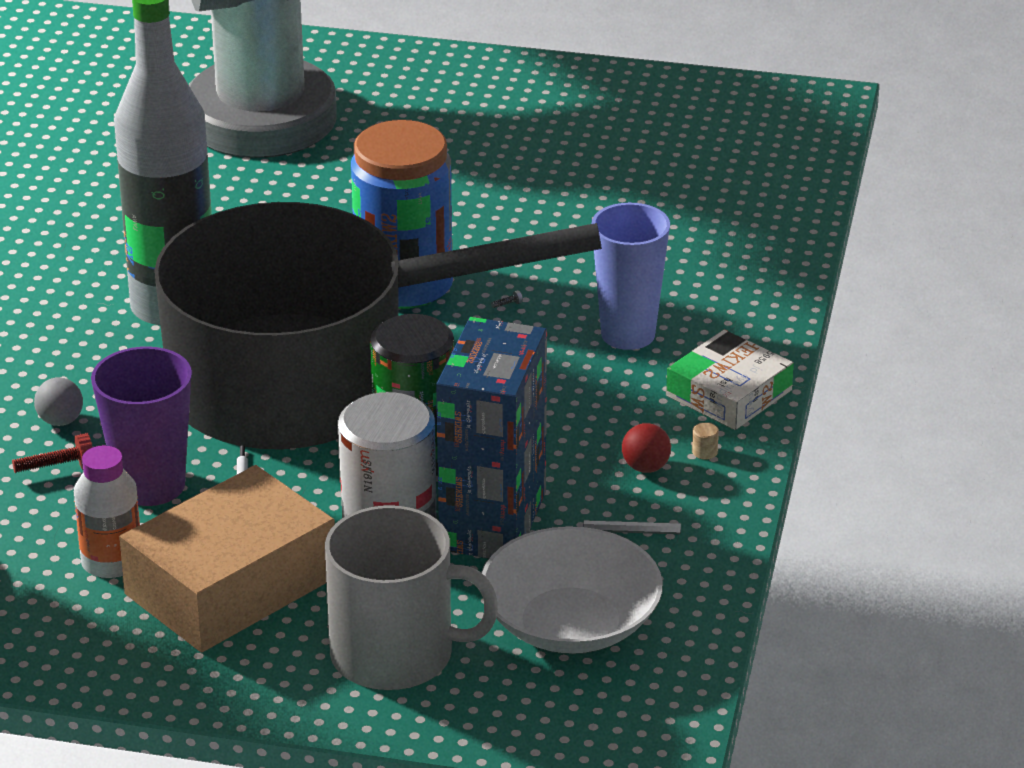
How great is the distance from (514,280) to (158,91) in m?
0.373

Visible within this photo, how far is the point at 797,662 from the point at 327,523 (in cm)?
128.7

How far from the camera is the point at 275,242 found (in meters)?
2.644

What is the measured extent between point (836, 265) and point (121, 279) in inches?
24.93

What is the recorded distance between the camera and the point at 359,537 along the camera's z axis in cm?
231.0

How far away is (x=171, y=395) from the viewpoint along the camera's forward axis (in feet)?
7.898

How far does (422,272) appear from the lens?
254.3 cm

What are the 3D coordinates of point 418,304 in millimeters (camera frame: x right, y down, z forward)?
(-81, -69, 2692)

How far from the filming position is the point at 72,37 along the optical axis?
10.151 feet

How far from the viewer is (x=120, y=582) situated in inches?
94.16

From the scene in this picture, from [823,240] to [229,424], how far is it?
0.595 meters

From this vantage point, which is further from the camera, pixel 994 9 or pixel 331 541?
pixel 994 9

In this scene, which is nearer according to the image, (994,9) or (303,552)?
(303,552)

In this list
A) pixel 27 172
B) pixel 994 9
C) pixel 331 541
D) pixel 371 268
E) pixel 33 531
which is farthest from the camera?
pixel 994 9

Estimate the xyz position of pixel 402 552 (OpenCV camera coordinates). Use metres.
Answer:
(-0.082, 0.126, 2.325)

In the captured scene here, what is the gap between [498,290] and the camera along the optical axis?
2.722 metres

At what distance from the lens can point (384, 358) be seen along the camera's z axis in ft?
7.984
